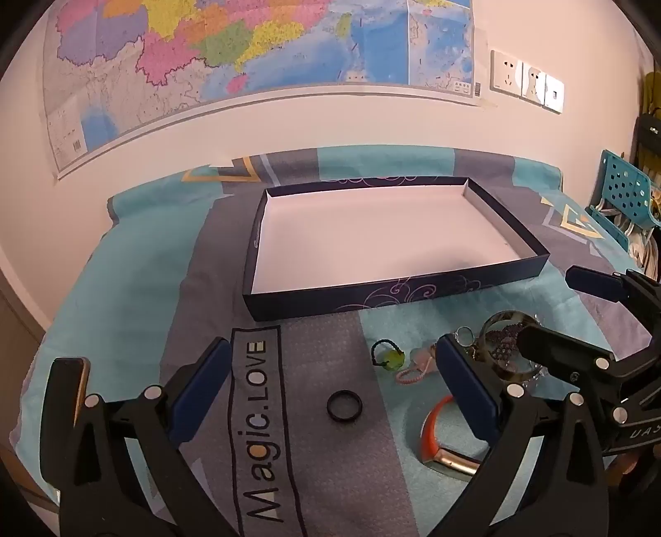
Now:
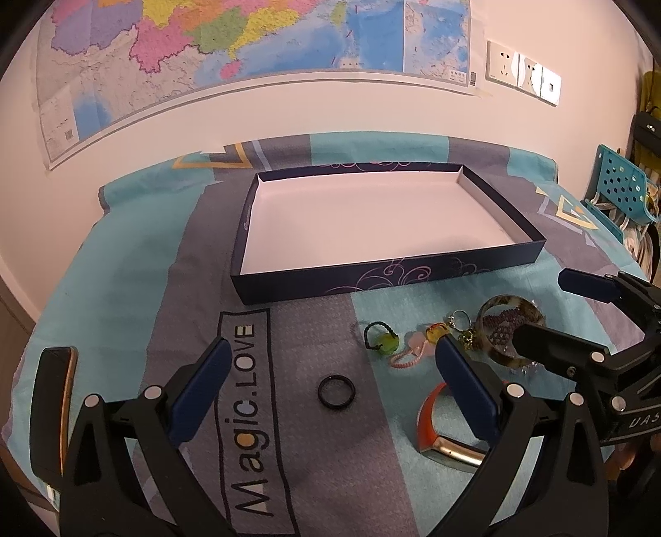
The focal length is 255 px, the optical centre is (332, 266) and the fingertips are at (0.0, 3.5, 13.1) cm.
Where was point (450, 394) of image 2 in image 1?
[454, 404]
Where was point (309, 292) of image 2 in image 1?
[318, 310]
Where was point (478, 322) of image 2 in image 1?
[481, 338]
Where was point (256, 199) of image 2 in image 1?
[265, 215]
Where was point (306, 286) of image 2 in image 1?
[315, 304]
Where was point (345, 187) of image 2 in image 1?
[352, 202]
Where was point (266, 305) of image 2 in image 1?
[276, 322]
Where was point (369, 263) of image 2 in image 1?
[377, 282]
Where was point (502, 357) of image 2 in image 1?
[504, 372]
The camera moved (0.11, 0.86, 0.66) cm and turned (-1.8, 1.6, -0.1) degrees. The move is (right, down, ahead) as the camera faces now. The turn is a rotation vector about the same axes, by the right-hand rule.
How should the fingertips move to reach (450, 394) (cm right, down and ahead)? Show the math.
In image 1: (454, 404)
Lens distortion: too large to triangulate
Estimated depth ≈ 13.5 cm
Right of the camera ≈ 7.5 cm
Down from the camera ≈ 8.2 cm
Offset = (right, down, depth) - fingertips = (7.5, 8.2, 13.5) - (0.0, 3.5, 13.1) = (7.5, 4.7, 0.4) cm
Between the fingers? no
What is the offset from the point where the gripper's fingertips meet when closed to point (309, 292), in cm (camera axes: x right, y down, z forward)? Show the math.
In image 1: (318, 310)
Lens distortion: small
Corrected for the turn = (318, 310) rotated by (1.8, -1.6, 0.1) degrees = (311, 302)
Disparity in y = 302 - 292 = 10 px
Pixels from centre = 302 - 266 = 36 px
Depth = (focal length * move down - pixels from centre * move ahead) / disparity = (255 * 0.86 - 36 * 0.66) / 10 = (219.3 - 23.76) / 10 = 195.54 / 10 = 19.6 cm
Right of the camera = (x - centre x) * depth / focal length = (309 - 332) * 19.6 / 255 = -1.8 cm
Down from the camera = (y - centre y) * depth / focal length = (292 - 266) * 19.6 / 255 = 2.0 cm
Offset = (right, down, depth) - fingertips = (-1.8, 2.0, 19.6) - (0.0, 3.5, 13.1) = (-1.8, -1.5, 6.5) cm
Between the fingers? no
